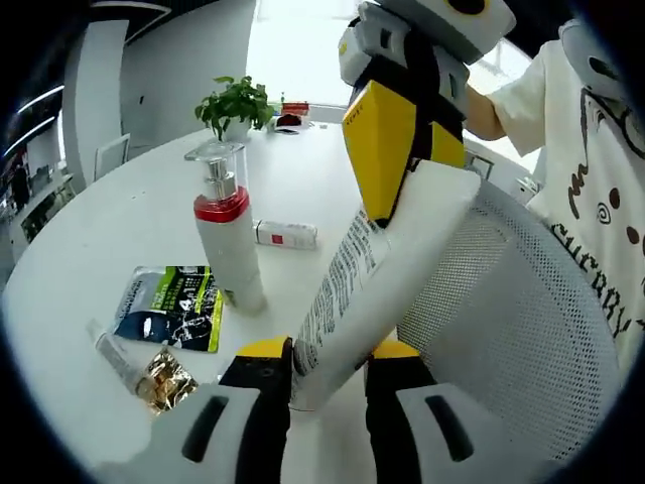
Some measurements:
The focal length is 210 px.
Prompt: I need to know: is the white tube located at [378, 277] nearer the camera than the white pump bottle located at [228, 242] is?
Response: yes

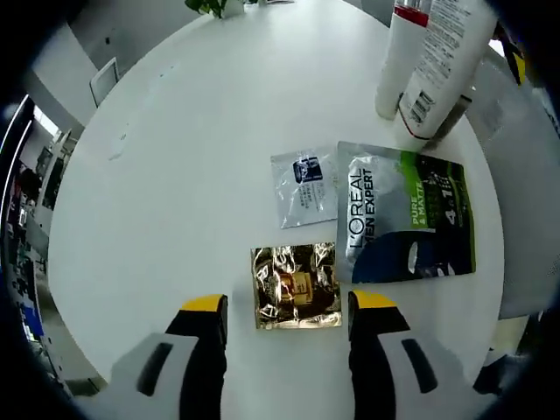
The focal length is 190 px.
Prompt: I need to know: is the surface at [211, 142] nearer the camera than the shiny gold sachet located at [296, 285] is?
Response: no

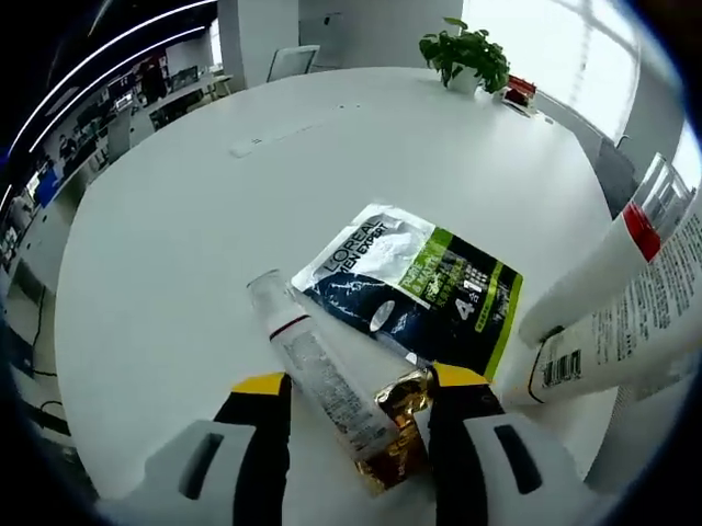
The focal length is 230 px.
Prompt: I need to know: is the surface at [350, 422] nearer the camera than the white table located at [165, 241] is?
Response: yes

